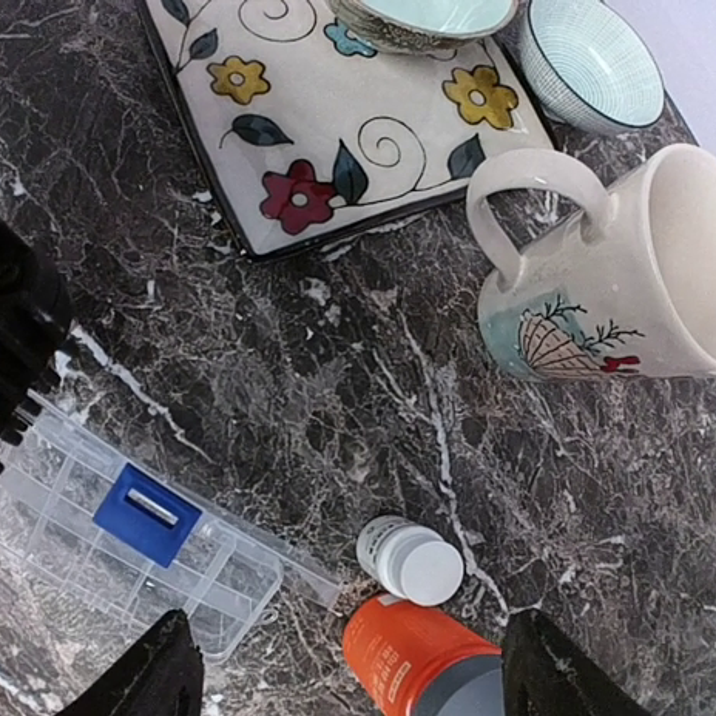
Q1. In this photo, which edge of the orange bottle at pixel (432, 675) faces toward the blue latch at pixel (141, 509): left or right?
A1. left

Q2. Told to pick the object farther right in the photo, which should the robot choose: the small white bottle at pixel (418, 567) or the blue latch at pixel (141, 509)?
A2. the small white bottle

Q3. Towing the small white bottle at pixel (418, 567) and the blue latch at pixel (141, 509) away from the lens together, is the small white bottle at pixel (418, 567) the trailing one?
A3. no

